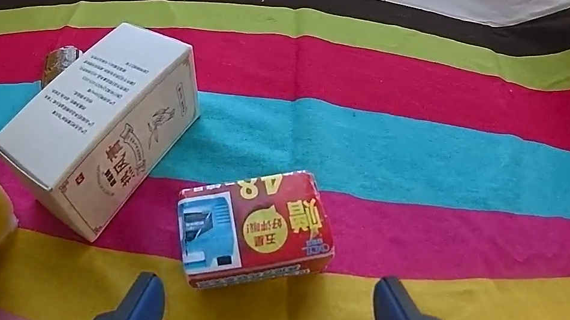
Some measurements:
> Let me know the length of the red box. Give it in cm.
About 5.8 cm
> narrower than 2 cm, the red box? (Y/N)
N
> Depth estimate for the roll, please. Give it in cm.
About 19.5 cm
> If I drew a straight line from the white carton seen at (102, 132) to the red box seen at (256, 237), how long would it be? Give it in cm.
About 7.5 cm
